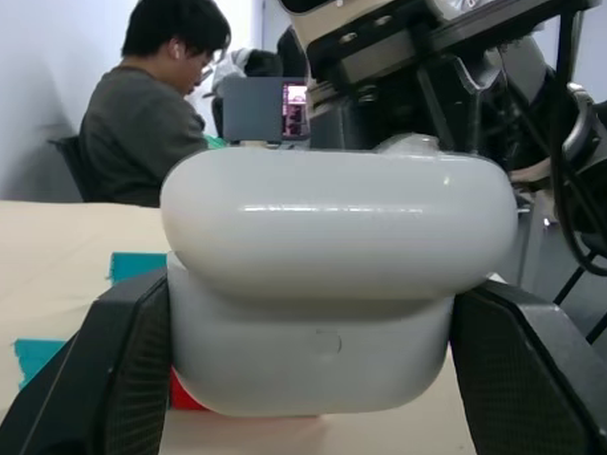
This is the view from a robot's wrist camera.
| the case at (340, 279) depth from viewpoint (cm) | 8 |
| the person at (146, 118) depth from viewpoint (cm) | 96 |
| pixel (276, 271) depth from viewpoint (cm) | 7 |
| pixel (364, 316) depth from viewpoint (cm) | 9 |
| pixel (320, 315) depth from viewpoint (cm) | 8 |
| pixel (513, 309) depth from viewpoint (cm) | 8 |
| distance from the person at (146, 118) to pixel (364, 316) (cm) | 95 |
